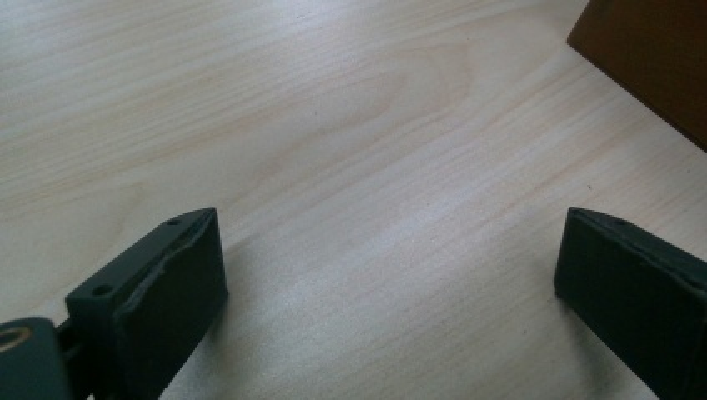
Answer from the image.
The camera sees the box seen at (659,57) at a depth of 0.117 m.
The camera sees the surface at (419,262) at a depth of 0.103 m.
The camera sees the surface at (59,162) at a depth of 0.119 m.
The camera sees the surface at (145,324) at a depth of 0.059 m.
The camera sees the surface at (564,65) at a depth of 0.137 m.
The camera sees the surface at (320,34) at a depth of 0.146 m.
From the viewpoint of this photo, the surface at (179,262) is 0.068 m away.
The depth of the surface at (654,210) is 0.110 m.
